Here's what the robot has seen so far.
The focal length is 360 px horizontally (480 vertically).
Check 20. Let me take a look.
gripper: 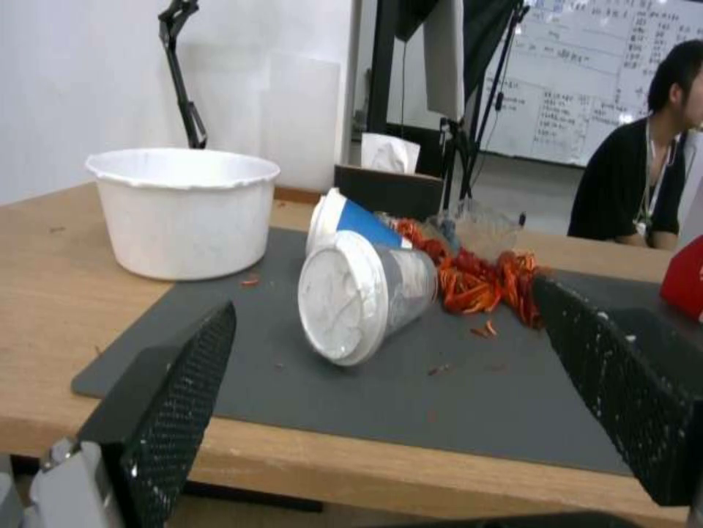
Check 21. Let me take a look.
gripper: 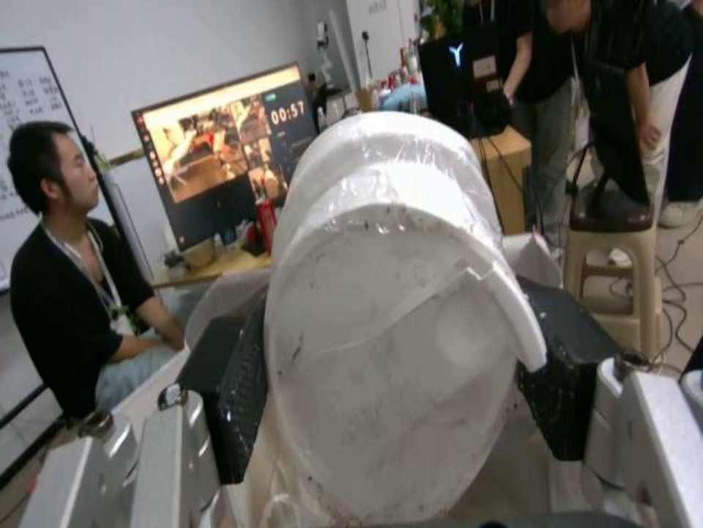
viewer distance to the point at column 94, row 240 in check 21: 143.4 cm
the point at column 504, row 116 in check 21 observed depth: 158.9 cm
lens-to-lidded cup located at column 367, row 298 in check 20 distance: 28.3 cm
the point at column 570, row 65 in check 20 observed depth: 238.6 cm
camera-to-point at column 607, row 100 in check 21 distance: 139.3 cm
